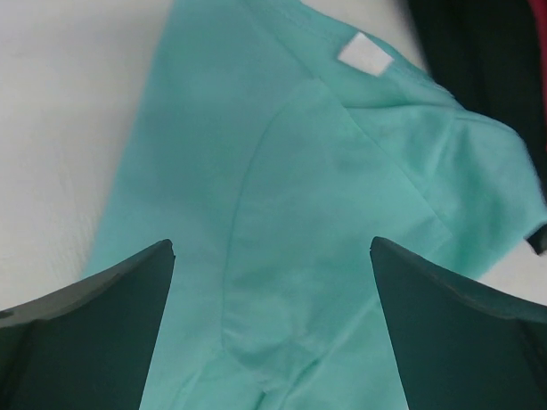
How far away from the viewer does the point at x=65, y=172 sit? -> 20.9 cm.
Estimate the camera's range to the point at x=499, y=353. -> 6.6 cm.
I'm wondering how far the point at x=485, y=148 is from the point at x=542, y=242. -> 8.1 cm.
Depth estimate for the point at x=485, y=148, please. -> 20.0 cm.
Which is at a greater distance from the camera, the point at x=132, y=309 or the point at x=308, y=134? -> The point at x=308, y=134.
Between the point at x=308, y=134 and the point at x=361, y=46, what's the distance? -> 6.0 cm.
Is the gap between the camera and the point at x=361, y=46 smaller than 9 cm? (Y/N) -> N.
